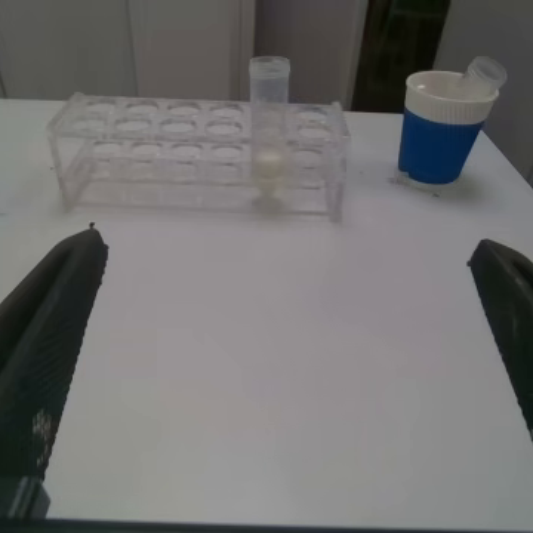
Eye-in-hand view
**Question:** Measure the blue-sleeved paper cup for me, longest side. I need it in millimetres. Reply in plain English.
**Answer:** About 104 mm, I think.

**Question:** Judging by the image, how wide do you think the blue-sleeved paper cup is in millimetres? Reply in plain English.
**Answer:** Probably around 66 mm.

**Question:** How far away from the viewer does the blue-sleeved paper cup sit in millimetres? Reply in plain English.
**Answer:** Estimated at 404 mm.

